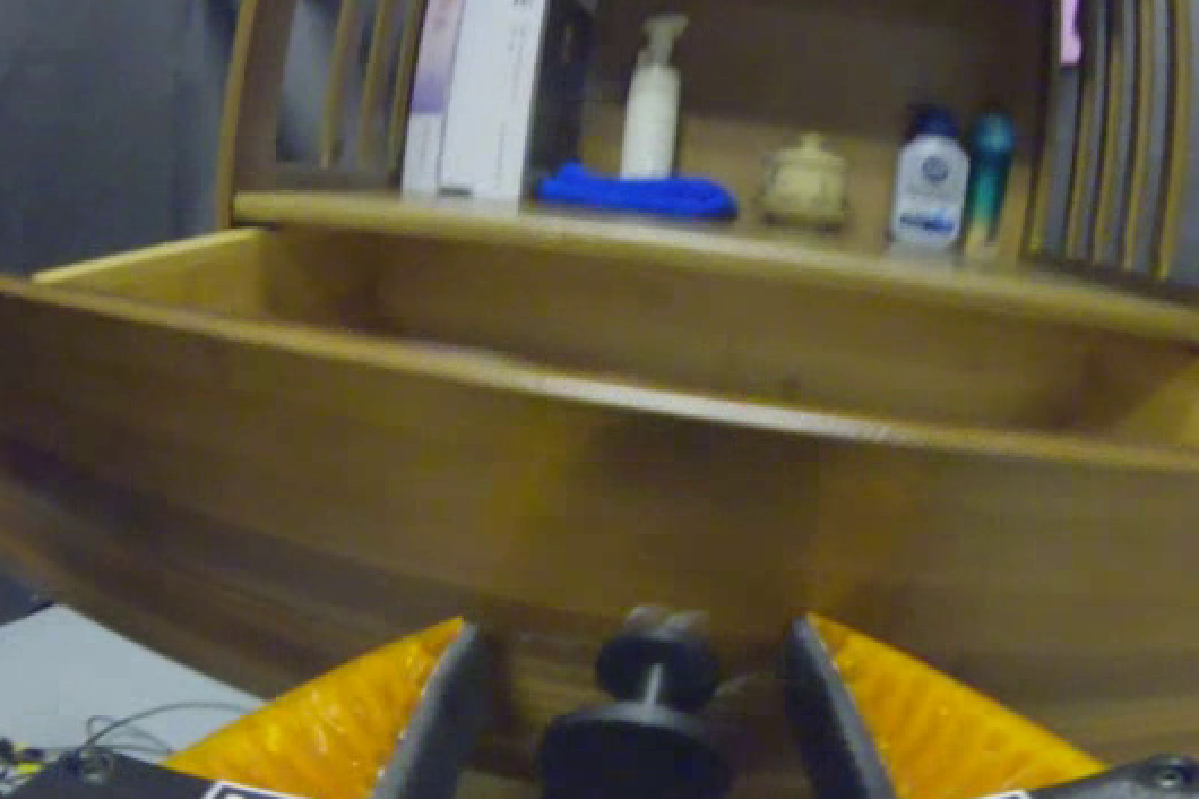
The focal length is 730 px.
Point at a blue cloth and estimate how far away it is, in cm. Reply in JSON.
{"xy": [639, 193], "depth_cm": 52.0}
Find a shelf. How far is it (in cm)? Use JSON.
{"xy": [752, 256], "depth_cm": 31.2}
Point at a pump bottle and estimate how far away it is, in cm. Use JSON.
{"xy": [654, 98], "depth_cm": 58.0}
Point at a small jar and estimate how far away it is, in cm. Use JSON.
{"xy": [806, 182], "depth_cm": 55.6}
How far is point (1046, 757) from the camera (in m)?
0.077
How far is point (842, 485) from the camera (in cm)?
13.0
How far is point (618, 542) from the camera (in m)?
0.138
